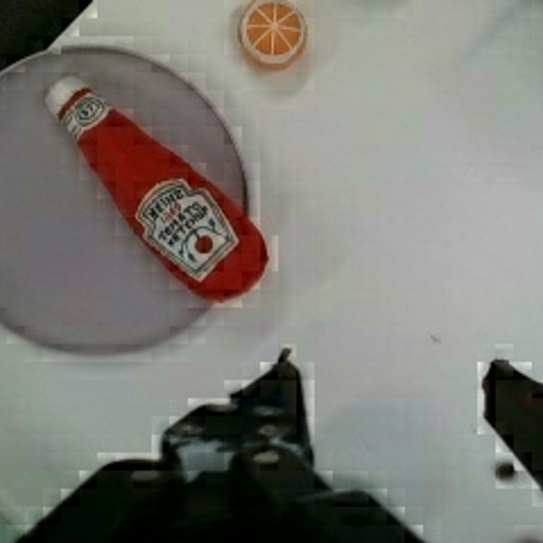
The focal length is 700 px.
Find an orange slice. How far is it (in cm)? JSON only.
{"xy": [272, 30], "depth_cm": 53.4}
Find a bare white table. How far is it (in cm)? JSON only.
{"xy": [406, 204], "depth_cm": 55.8}
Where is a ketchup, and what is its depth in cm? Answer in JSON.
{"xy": [161, 193], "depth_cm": 50.0}
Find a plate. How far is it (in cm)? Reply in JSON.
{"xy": [10, 261], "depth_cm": 52.4}
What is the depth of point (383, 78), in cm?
55.1
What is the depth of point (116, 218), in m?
0.532
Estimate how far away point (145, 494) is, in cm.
10.0
